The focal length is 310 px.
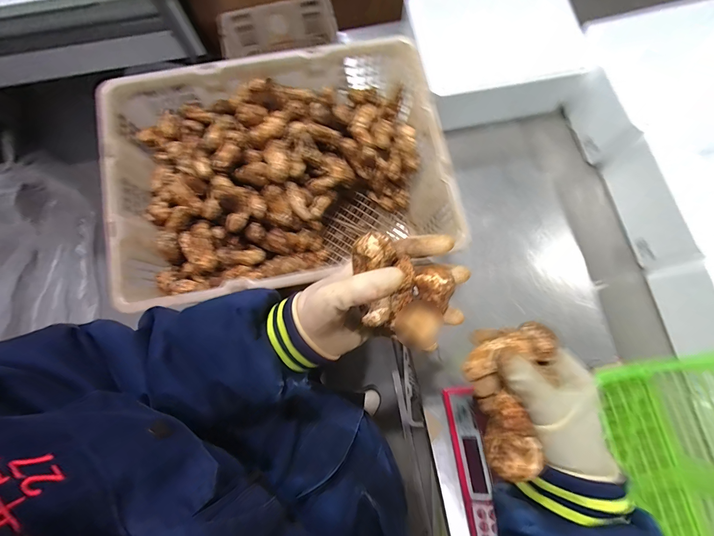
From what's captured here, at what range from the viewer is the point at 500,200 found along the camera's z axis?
620mm

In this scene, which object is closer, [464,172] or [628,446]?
[628,446]

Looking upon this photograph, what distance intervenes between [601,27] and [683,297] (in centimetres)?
51.2

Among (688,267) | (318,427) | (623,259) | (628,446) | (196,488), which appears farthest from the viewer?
(623,259)

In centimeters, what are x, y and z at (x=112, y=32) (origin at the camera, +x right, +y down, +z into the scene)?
(-101.6, -97.5, 126.8)

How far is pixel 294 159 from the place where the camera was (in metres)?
0.49

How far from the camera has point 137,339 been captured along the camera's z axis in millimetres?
283

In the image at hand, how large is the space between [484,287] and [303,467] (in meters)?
0.47

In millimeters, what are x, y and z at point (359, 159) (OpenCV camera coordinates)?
(4, -179, 505)

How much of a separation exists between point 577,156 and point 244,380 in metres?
0.76

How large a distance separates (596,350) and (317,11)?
1.77 meters

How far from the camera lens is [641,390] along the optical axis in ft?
1.48

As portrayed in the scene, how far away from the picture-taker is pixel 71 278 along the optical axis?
4.249ft

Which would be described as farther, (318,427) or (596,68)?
(596,68)

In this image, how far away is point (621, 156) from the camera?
1.901ft

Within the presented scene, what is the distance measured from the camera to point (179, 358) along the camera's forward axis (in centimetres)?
25.4

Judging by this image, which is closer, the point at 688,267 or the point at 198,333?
the point at 198,333

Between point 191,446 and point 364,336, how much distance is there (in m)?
0.16

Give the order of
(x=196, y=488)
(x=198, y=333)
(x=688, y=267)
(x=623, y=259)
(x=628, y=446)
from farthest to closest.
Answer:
(x=623, y=259)
(x=688, y=267)
(x=628, y=446)
(x=198, y=333)
(x=196, y=488)

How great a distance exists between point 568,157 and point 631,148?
11.0cm

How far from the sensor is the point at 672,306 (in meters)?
0.54

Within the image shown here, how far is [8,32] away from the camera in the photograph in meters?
1.12

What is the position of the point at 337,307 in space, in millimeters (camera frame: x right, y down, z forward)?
(-16, 31, 239)
